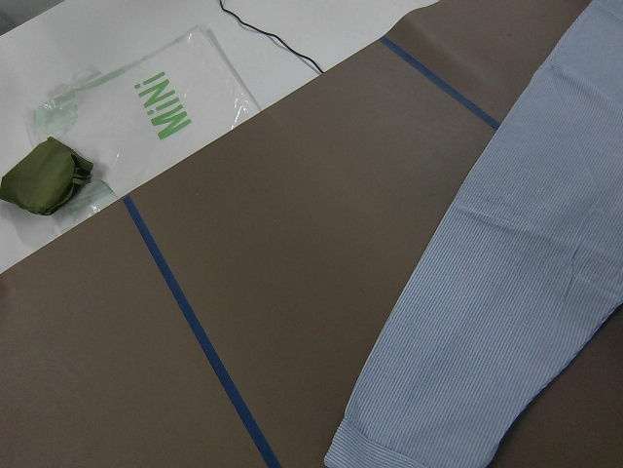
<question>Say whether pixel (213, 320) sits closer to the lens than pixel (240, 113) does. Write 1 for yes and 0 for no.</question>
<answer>1</answer>
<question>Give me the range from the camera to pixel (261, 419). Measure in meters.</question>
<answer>0.414</answer>
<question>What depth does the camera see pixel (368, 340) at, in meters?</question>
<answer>0.431</answer>
